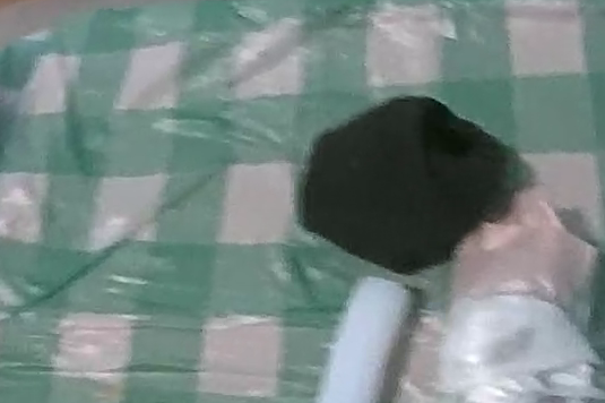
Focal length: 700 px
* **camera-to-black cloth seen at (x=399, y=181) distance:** 8.7 inches.
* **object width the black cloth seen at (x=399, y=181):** 2.4 inches.
